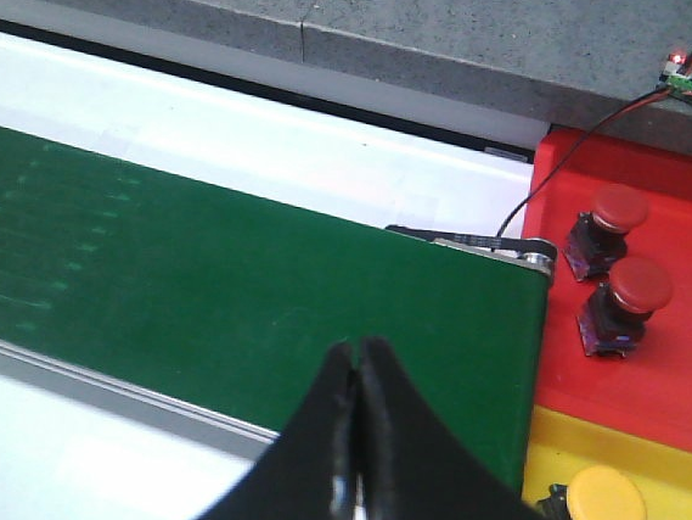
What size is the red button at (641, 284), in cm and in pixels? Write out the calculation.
Real size ≈ 3.7 cm
Endpoints: (630, 256), (652, 311)
Apparent size = sqrt((652 - 630)^2 + (311 - 256)^2) = 59 px
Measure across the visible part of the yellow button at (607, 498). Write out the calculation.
Real size ≈ 3.5 cm
Endpoints: (567, 498), (641, 498)
Apparent size = 641 - 567 = 74 px
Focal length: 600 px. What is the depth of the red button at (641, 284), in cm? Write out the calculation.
Depth = focal length * real size / apparent size = 600 * 3.7 / 59 = 37.6 cm
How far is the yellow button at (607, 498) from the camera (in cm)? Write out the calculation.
Depth = focal length * real size / apparent size = 600 * 3.5 / 74 = 28.4 cm
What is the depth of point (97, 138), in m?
0.54
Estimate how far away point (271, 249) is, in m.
0.39
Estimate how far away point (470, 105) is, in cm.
51.2
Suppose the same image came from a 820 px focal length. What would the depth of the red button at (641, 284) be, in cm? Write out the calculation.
Depth = focal length * real size / apparent size = 820 * 3.7 / 59 = 51.4 cm
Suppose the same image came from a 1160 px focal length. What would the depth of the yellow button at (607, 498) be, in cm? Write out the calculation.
Depth = focal length * real size / apparent size = 1160 * 3.5 / 74 = 54.9 cm
